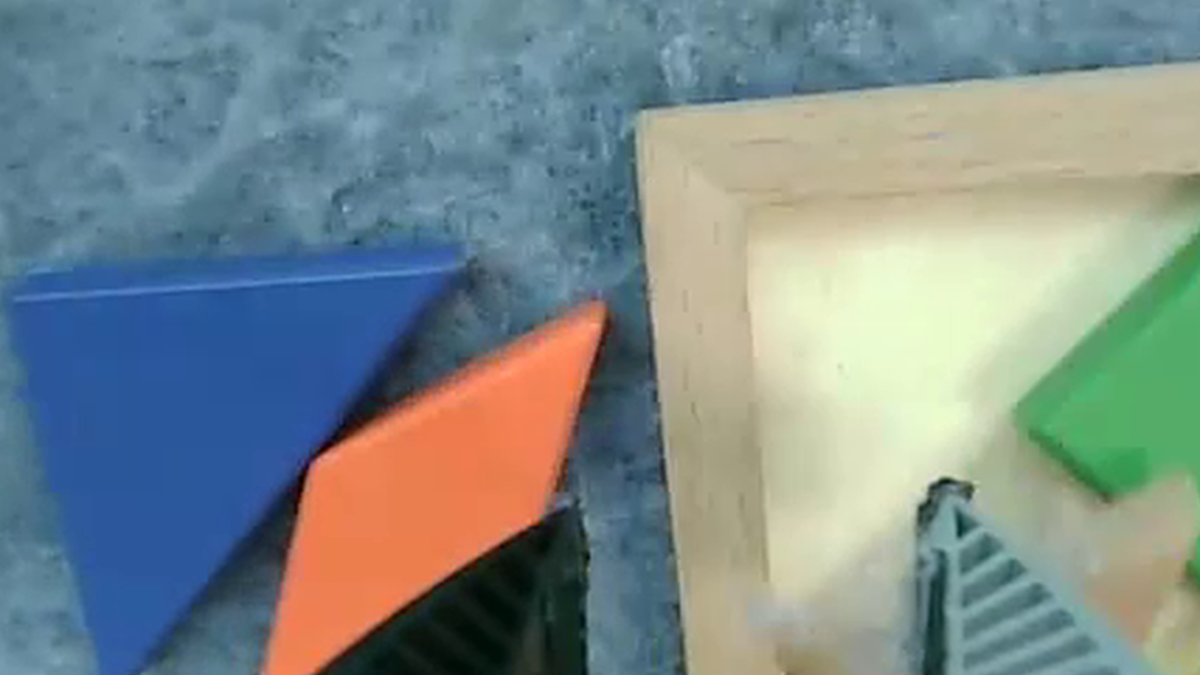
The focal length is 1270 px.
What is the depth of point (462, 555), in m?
0.133
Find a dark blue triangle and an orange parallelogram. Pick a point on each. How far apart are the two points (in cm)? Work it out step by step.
Dark blue triangle: pixel (181, 389), depth ~ 12.8 cm
Orange parallelogram: pixel (434, 499), depth ~ 13.1 cm
Offset across the image ~ 2.7 cm
Depth offset = 13.1 - 12.8 = 0.3 cm
Distance = sqrt(offset across the image**2 + depth offset**2) = sqrt(2.7**2 + 0.3**2) = 2.7 cm
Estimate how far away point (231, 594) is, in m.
0.145
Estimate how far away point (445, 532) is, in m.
0.132
